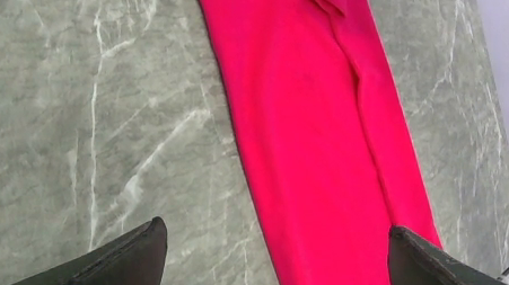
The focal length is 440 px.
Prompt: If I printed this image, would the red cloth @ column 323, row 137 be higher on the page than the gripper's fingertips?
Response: Yep.

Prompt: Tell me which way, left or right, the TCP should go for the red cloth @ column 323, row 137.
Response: Easy: right.

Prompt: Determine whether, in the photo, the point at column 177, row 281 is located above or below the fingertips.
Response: In the photo, the point at column 177, row 281 is below the fingertips.

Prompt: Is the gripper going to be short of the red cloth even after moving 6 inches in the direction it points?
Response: Yep

